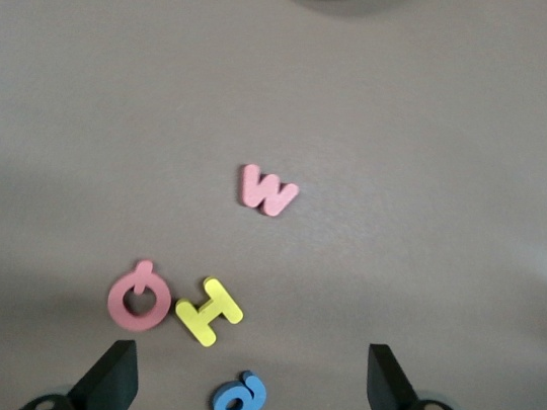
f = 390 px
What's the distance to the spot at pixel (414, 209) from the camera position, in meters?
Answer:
Looks like 0.284 meters.
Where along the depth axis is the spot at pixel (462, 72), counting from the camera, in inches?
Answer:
Depth: 11.6 inches.
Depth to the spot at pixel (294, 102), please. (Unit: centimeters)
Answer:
It's roughly 25.0 centimeters from the lens.
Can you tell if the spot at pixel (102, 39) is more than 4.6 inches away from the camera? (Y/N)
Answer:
Y
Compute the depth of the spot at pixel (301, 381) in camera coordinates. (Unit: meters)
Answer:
The depth is 0.257 meters.
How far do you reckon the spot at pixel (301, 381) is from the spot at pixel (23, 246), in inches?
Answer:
I get 7.2 inches.
